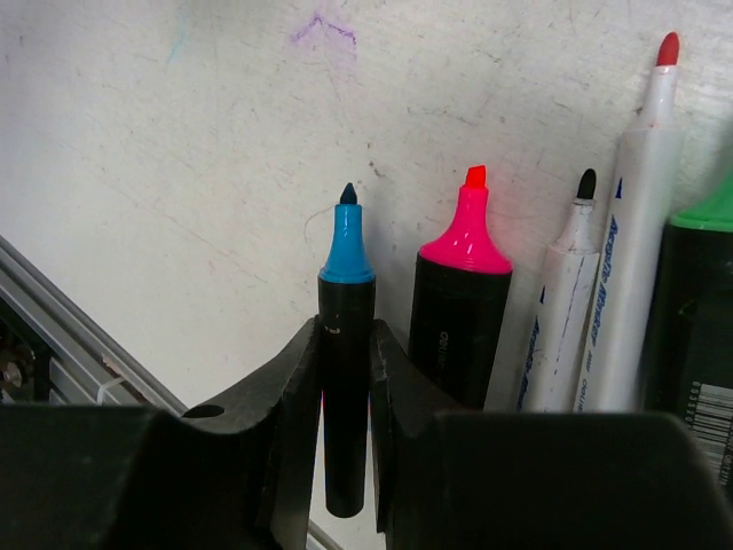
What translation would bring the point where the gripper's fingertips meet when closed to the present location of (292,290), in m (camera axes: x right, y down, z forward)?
(-0.023, -0.013, 0.027)

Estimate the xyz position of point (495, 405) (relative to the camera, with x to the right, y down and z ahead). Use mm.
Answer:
(41, 39, 143)

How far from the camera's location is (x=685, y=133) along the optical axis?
10.3 centimetres

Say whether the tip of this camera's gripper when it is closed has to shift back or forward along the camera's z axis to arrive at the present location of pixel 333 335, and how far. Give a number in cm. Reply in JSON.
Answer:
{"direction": "back", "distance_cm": 1.8}

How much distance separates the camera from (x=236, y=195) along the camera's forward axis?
18.1cm

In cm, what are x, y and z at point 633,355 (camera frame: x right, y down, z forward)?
(6.7, 1.9, 11.2)

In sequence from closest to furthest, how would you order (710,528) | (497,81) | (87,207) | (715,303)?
(710,528)
(715,303)
(497,81)
(87,207)

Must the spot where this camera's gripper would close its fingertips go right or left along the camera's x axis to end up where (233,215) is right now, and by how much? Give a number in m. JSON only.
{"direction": "left", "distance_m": 0.049}

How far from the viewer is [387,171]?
0.474 ft

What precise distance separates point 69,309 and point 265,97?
9.36 inches

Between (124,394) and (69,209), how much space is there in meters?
0.118

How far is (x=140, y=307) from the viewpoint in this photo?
23.6 cm

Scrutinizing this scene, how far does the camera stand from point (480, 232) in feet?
0.399

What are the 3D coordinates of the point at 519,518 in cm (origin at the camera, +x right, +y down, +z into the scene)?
(1.0, 1.6, 3.0)

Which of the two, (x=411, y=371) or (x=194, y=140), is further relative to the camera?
(x=194, y=140)

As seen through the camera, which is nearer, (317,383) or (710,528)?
(710,528)

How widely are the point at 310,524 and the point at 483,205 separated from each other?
0.167 metres

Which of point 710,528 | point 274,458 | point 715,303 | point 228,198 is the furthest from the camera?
point 228,198

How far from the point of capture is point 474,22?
12.1 cm

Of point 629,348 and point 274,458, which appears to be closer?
point 274,458

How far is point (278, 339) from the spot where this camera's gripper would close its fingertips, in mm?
49

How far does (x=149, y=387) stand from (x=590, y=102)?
0.276m

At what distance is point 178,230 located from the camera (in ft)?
0.675

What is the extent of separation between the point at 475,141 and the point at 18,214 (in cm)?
29.9

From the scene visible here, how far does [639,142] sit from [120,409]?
0.377ft

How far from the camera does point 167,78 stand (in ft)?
0.614

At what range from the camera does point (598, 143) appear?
0.112 m
